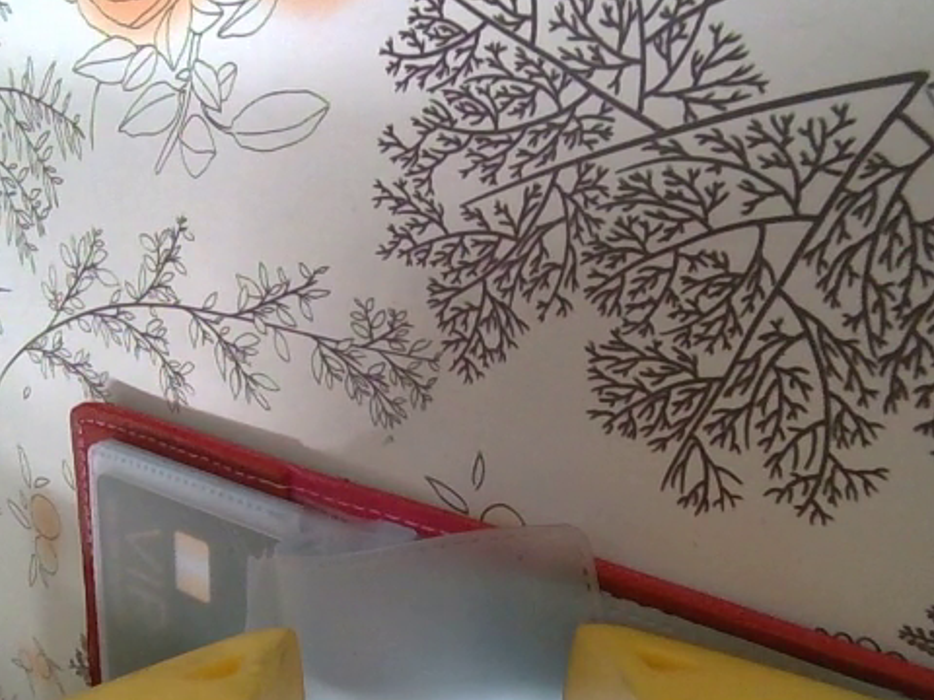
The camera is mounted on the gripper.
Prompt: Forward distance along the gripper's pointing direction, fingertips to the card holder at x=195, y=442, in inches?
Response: 1.9in

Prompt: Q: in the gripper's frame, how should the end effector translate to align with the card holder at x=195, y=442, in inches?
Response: 1.7in to the left and 0.1in up

